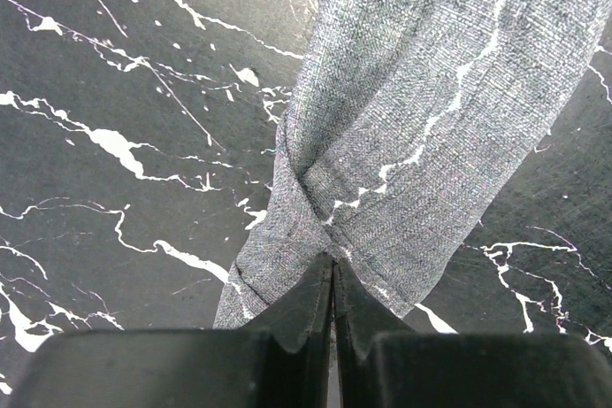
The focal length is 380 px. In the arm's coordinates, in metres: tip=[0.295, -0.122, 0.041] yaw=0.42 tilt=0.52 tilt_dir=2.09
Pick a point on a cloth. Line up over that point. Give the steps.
Cloth: at (439, 79)
Going straight down, the gripper lands at: (336, 233)
Offset right in the image: about 0.035 m
Offset up in the image: about 0.068 m
Image right, in the arm's axes = (cos(yaw), sin(yaw)) = (cos(0.42), sin(0.42)) = (0.913, 0.408)
Image up, in the arm's axes = (-sin(yaw), cos(yaw)) = (-0.408, 0.913)
Move = offset right * image right + offset up * image up = 0.035 * (0.913, 0.408) + 0.068 * (-0.408, 0.913) = (0.004, 0.076) m
New position = tip + move = (0.295, -0.122) + (0.004, 0.076) = (0.299, -0.046) m
Distance to move = sqrt(0.004^2 + 0.076^2) = 0.076 m
Lined up already (within 0.02 m)? 0.076 >= 0.02, so no
